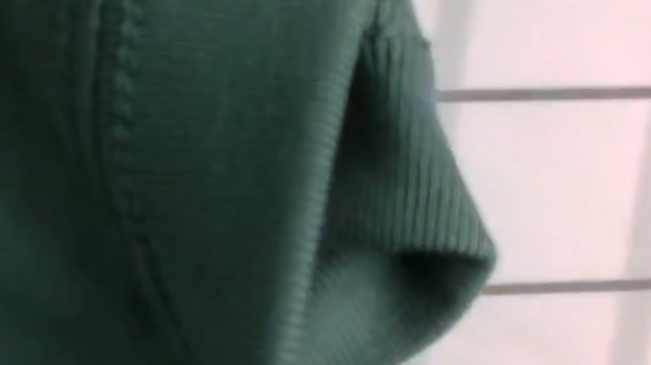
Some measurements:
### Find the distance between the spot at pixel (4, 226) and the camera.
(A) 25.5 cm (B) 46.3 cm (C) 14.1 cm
C

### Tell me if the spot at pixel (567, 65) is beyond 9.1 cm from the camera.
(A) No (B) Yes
B

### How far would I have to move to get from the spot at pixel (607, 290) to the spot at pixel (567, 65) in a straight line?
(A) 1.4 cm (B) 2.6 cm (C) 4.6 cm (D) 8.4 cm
C

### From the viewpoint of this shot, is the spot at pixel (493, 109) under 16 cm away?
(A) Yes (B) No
B

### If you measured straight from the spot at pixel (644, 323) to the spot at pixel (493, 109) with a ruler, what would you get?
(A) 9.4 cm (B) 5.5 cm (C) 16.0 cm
B

